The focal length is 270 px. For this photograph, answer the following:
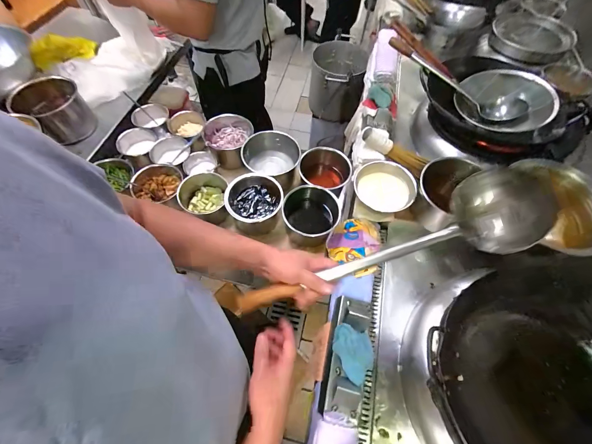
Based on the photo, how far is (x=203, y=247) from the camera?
43.5 cm

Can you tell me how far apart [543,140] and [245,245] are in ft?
3.180

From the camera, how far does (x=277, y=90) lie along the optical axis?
2458 millimetres

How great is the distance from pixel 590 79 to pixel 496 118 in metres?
0.430

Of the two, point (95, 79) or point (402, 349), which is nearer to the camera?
point (402, 349)

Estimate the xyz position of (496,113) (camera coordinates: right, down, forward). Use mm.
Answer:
(693, -374, 930)

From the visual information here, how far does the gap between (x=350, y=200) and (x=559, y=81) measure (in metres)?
1.001

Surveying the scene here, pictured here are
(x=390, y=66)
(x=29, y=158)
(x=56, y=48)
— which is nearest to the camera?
(x=29, y=158)

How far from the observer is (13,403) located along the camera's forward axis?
141 millimetres

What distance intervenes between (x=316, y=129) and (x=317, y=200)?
3.146 ft

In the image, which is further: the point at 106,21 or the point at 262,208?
the point at 106,21

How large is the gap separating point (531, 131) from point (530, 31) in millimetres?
713

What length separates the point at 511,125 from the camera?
2.885 feet

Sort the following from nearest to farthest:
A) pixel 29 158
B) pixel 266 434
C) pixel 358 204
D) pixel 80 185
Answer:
1. pixel 29 158
2. pixel 80 185
3. pixel 266 434
4. pixel 358 204

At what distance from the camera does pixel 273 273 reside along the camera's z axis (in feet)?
1.467

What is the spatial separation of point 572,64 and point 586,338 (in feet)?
3.601

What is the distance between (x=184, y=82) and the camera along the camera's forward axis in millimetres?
1973

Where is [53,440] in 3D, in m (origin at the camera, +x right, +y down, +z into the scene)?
(-0.139, 0.125, 0.154)

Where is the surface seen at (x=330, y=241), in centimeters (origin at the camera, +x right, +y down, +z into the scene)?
(10.1, 5.6, 78.0)

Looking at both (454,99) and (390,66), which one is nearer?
(454,99)

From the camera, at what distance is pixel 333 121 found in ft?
5.235

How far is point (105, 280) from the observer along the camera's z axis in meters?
0.189

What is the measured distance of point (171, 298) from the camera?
0.240m
